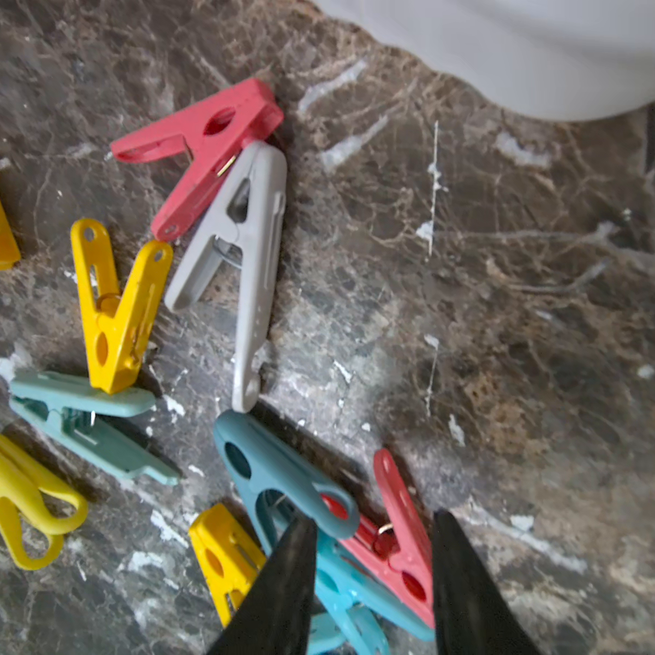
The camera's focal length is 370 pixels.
### Do the gripper's fingertips sit more than 10 cm away from the loose grey peg at x=246, y=255, measured in a straight line?
nope

### Pick the one closer to the gripper's fingertips: the red peg at x=200, y=148 or the dark teal peg at x=280, y=471?
the dark teal peg

